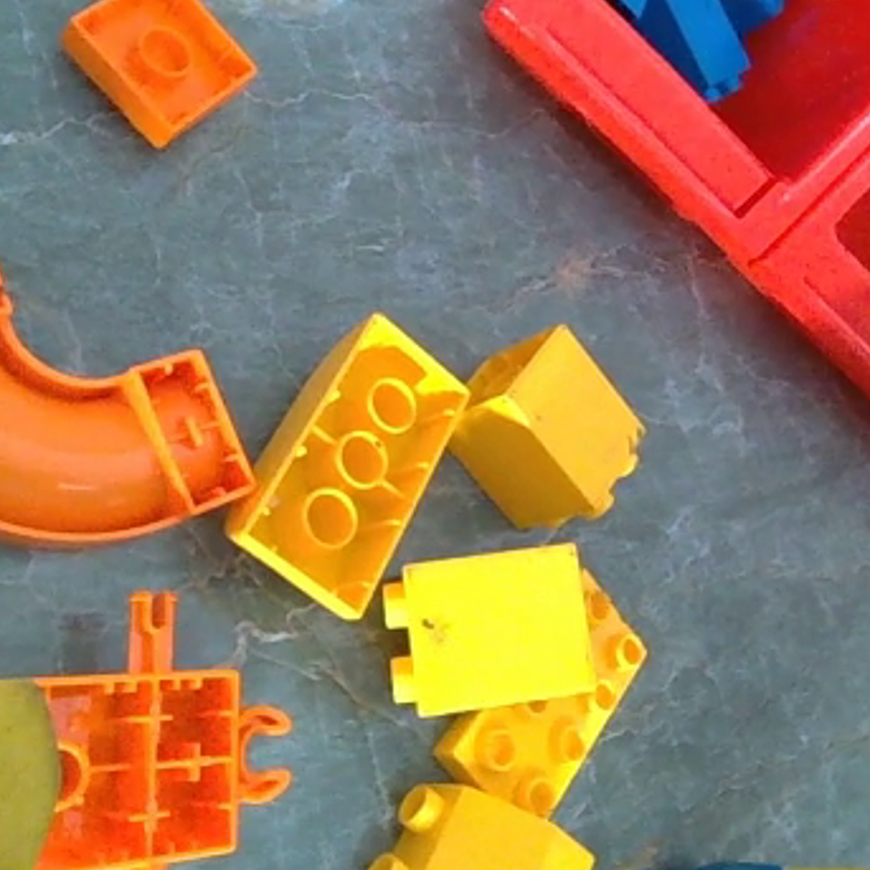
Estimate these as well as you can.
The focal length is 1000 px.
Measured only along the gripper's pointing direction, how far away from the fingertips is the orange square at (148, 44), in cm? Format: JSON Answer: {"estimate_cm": 16.9}
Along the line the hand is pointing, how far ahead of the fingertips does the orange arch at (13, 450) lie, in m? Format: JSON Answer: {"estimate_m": 0.088}
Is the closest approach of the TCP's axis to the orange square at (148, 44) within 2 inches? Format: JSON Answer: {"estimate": false}
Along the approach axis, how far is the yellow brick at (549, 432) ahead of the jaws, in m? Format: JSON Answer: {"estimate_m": 0.144}
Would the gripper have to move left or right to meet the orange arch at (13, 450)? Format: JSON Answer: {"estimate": "left"}
